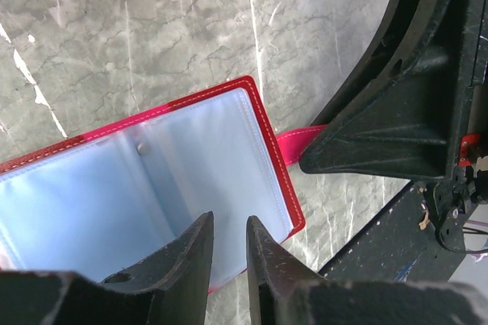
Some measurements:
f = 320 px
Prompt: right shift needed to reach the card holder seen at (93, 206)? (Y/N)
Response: N

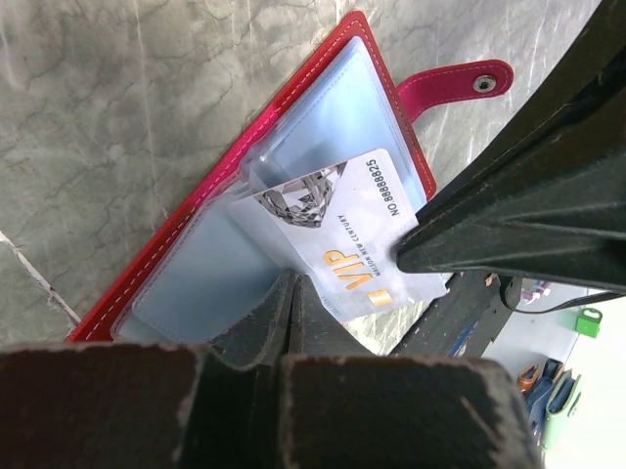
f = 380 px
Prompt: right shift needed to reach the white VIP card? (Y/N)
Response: Y

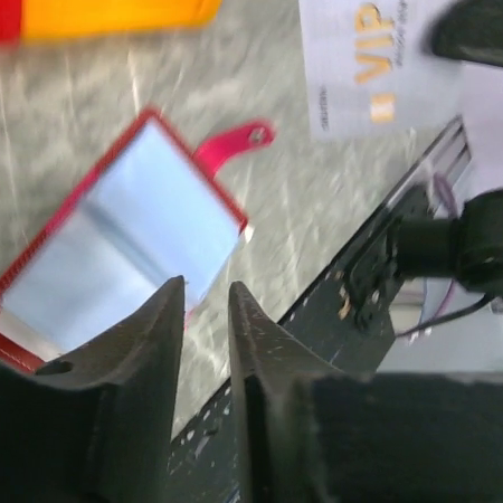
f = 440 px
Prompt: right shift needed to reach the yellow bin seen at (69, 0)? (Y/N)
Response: N

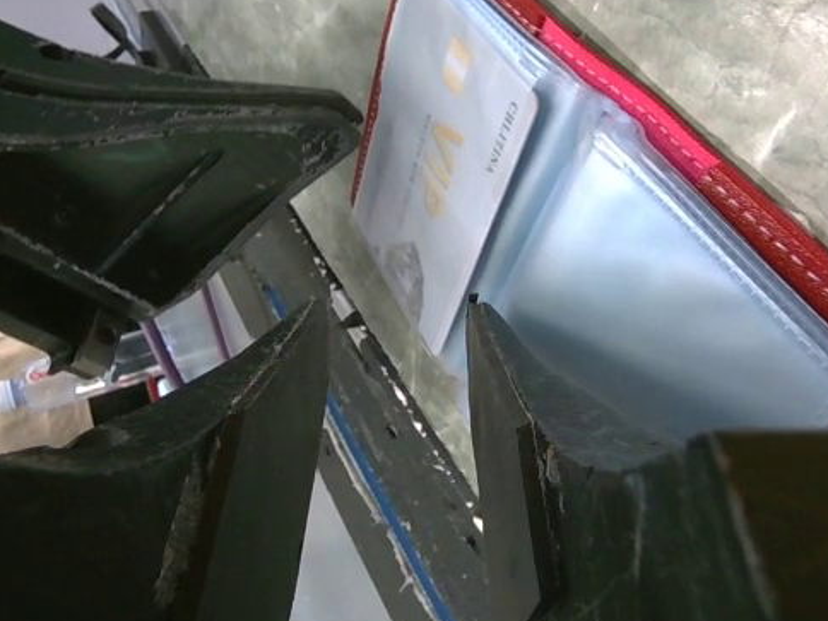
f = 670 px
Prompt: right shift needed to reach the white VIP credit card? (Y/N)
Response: Y

